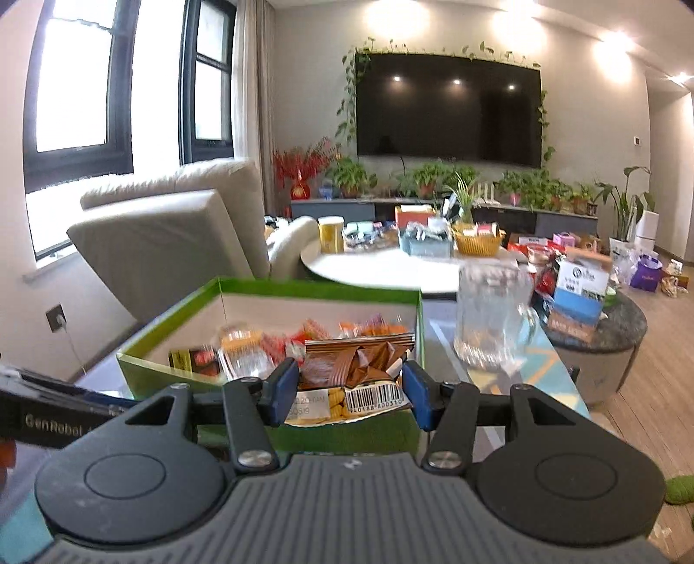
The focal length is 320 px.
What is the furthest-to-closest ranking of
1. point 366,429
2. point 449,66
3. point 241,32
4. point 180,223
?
point 449,66 > point 241,32 > point 180,223 > point 366,429

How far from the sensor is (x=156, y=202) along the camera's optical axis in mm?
622

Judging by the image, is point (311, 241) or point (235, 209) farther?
point (311, 241)

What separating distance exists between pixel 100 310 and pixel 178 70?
1.520 meters

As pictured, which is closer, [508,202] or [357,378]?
[357,378]

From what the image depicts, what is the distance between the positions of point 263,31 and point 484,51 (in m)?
1.811

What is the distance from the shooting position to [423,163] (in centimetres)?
241.2

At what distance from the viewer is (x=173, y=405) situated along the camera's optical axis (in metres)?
0.074

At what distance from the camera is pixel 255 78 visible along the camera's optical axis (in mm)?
2043

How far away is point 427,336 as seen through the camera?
1.310 ft

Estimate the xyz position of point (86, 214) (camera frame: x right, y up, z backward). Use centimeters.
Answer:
(-73.0, 20.6, -65.5)

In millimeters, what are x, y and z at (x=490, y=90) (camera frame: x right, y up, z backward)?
(1127, 1600, -2065)

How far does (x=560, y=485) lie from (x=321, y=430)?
0.628 ft

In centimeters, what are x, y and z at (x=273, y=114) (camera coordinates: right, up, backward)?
(-64.8, 147.9, -239.8)

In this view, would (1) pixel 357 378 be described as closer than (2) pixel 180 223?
Yes

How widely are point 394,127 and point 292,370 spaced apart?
2.583 metres

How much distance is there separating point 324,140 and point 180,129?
1184mm

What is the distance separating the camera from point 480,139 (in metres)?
2.248

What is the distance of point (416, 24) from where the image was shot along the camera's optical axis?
1.941 m

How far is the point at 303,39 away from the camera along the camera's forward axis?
2107 mm

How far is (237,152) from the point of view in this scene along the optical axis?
2.179 meters

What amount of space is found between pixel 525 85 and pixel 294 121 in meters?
1.977

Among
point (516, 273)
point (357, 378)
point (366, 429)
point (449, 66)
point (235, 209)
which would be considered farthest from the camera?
point (449, 66)
